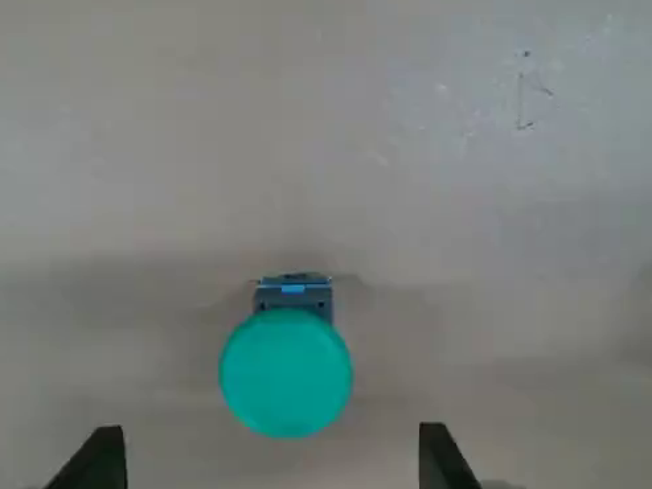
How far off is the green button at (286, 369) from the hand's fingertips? around 0.9 inches
